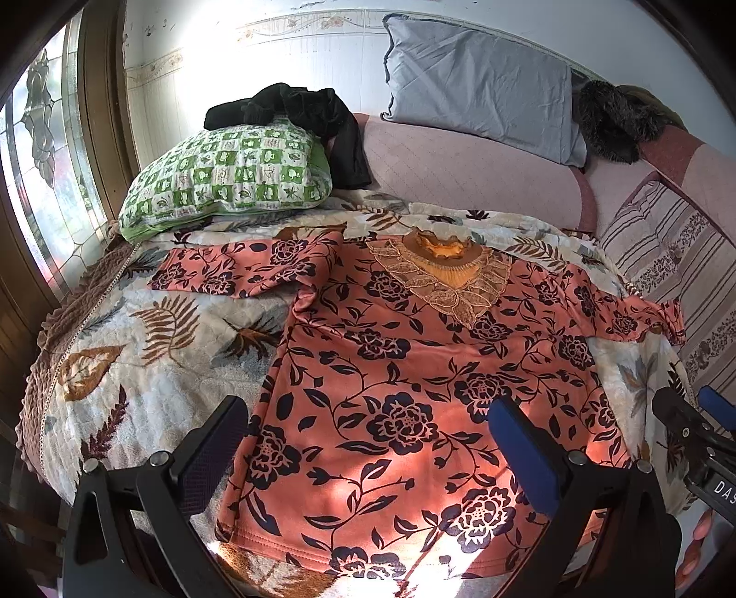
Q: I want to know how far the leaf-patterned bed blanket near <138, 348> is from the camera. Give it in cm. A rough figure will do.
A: 31 centimetres.
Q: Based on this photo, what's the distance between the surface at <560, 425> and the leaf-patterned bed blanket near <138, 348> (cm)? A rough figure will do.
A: 59 centimetres.
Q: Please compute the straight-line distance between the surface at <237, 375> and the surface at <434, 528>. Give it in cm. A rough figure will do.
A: 27 centimetres.
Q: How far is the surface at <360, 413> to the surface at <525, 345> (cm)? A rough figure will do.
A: 25 centimetres.
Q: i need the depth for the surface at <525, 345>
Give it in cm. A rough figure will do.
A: 35 centimetres.
